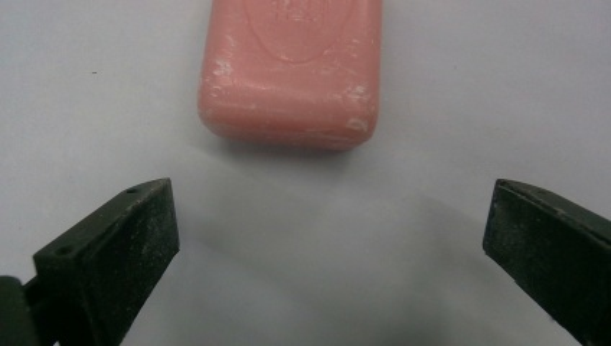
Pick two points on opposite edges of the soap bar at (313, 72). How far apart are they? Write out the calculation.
Actual span ≈ 4.9 cm
Endpoints: (203, 69), (378, 75)
Apparent span = sqrt((378 - 203)^2 + (75 - 69)^2) = 175 px
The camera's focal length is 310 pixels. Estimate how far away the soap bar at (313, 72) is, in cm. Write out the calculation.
Depth = focal length * actual span / apparent span = 310 * 4.9 / 175 = 8.7 cm
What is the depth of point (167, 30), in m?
0.117
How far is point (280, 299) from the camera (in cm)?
10.2
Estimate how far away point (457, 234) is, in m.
0.107
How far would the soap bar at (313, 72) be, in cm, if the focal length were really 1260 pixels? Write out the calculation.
Depth = focal length * actual span / apparent span = 1260 * 4.9 / 175 = 35.3 cm
